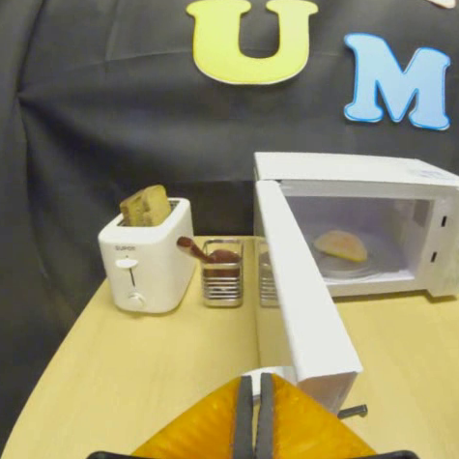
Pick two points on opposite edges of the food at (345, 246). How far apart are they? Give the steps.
Physical size ≈ 10.9 cm
Edges: (319, 237), (368, 254)
Apparent size = √((368 − 319)² + (254 − 237)²) = 52 px
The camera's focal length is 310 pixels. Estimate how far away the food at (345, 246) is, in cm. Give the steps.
Depth = focal length × physical size / apparent size = 310 × 10.9 / 52 = 65.0 cm
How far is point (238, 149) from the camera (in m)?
0.723
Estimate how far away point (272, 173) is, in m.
0.456
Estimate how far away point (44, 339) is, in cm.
70.4
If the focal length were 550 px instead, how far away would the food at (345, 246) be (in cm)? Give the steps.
Depth = focal length × physical size / apparent size = 550 × 10.9 / 52 = 115.3 cm
